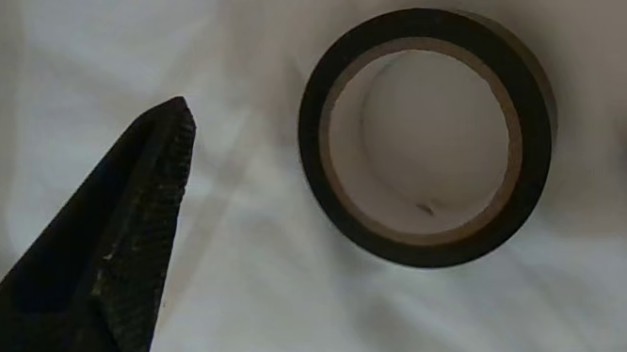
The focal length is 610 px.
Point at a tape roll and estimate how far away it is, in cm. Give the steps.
Location: (414, 235)
Endpoints: (411, 266), (439, 10)
Size in the image = √((439 − 411)² + (266 − 10)²) = 258 px
Physical size ≈ 5.7 cm
Distance from the camera = focal length × physical size / size in the image = 610 × 5.7 / 258 = 13.5 cm
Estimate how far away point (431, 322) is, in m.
0.16
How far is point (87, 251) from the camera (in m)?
0.08
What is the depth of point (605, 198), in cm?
13.6
